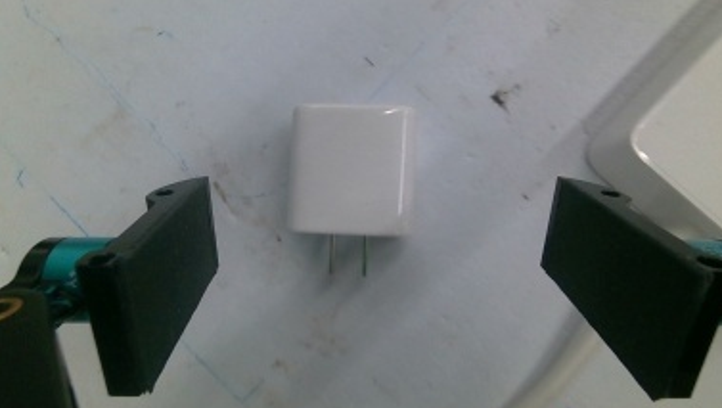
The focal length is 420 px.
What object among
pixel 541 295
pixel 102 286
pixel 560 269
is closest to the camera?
pixel 102 286

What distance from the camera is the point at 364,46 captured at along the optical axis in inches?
7.17

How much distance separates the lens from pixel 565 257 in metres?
0.10

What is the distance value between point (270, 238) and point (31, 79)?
0.14 metres

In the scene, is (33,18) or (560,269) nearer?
(560,269)

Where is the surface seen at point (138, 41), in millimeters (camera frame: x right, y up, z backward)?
(-103, 75, -186)

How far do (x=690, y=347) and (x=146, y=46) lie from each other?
0.21m

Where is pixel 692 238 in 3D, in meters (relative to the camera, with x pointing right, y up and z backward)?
(0.120, -0.012, -0.155)

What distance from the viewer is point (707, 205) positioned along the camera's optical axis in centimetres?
14.4

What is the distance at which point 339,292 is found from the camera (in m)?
0.17

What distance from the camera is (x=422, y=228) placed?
175 mm

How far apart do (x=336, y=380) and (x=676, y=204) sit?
143mm

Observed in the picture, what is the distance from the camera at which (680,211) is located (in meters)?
0.15

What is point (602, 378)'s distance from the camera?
16.9cm

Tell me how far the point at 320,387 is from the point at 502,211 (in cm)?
10.4

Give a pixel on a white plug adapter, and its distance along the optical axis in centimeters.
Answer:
[353, 169], 15.2 centimeters

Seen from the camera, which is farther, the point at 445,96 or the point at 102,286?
the point at 445,96

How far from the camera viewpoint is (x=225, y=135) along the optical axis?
18.1 cm
